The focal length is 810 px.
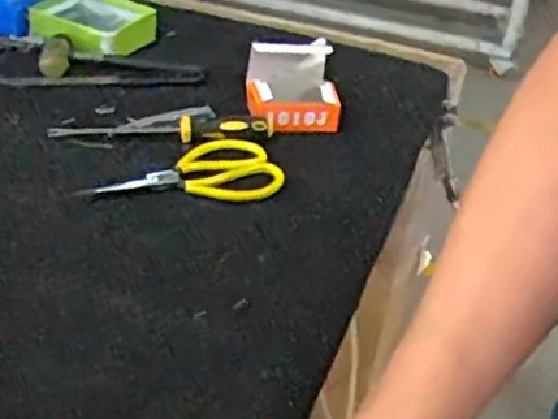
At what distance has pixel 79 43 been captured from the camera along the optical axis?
1050 mm

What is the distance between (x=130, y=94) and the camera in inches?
39.26

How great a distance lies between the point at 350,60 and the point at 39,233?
455 millimetres

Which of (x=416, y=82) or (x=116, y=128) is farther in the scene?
(x=416, y=82)

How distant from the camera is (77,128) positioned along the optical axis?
0.916 metres

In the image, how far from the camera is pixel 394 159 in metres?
0.968

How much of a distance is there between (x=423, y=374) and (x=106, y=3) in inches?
34.74

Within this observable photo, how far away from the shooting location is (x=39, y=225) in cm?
77.5

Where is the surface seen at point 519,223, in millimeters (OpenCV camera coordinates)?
(114, 6, 390)

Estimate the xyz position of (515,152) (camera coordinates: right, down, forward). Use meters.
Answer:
(0.118, -0.028, 0.409)

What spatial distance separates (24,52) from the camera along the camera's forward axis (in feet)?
3.485

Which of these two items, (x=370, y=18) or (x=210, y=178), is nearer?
(x=210, y=178)

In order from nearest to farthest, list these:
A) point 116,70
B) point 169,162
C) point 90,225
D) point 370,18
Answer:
point 90,225 → point 169,162 → point 116,70 → point 370,18

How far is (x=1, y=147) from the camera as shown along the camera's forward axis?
34.08 inches

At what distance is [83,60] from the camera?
1.044 m

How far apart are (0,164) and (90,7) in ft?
1.263

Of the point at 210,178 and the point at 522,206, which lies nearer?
the point at 522,206

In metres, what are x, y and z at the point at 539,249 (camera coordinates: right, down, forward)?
(0.122, 0.019, 0.388)

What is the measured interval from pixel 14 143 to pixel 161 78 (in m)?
0.230

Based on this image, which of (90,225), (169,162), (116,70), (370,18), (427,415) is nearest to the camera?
(427,415)

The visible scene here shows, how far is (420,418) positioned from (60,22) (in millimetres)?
860

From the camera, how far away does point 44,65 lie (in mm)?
1020

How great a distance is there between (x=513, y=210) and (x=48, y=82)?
29.54 inches
